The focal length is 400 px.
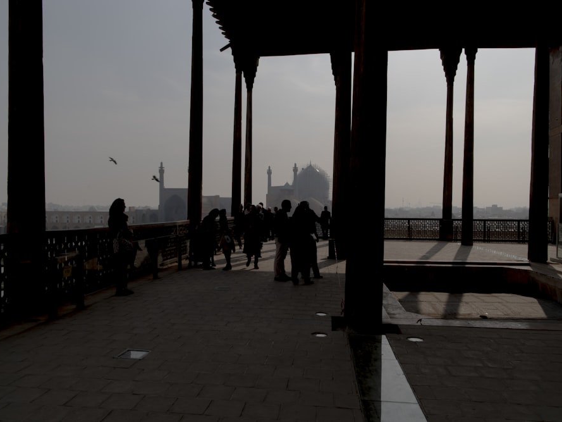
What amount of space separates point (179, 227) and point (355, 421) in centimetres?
866

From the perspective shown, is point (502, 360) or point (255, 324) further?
point (255, 324)

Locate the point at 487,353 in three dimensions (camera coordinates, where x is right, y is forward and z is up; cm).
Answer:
(197, 385, -137)

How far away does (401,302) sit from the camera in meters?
8.79

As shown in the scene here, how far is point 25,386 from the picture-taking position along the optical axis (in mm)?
3015

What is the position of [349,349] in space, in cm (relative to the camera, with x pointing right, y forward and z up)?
(67, 394, -136)

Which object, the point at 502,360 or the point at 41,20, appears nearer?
the point at 502,360

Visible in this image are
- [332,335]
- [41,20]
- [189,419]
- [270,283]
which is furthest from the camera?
[270,283]

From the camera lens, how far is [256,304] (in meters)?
5.86

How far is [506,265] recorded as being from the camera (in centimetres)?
1018

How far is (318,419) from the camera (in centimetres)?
257

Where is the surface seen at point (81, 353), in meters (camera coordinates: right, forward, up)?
(-1.87, 3.73, -1.34)

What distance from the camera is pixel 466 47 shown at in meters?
14.9

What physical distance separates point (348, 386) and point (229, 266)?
643cm

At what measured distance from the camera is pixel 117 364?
136 inches

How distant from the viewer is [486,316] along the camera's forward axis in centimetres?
741

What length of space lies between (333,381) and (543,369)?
188 cm

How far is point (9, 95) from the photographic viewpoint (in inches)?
197

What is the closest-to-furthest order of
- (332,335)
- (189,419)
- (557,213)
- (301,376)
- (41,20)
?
(189,419), (301,376), (332,335), (41,20), (557,213)

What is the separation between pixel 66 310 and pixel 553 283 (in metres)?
9.16

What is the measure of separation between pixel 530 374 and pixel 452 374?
0.66 metres

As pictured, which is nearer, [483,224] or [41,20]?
[41,20]

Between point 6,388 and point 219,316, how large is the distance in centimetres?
251
